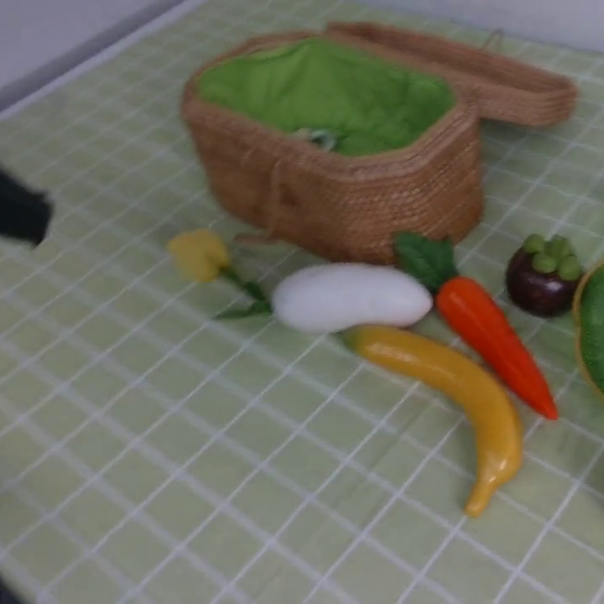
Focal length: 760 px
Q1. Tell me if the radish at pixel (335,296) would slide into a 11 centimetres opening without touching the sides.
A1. Yes

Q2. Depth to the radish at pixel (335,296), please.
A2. Around 58.9 centimetres

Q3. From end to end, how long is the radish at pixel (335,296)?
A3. Around 12.4 centimetres

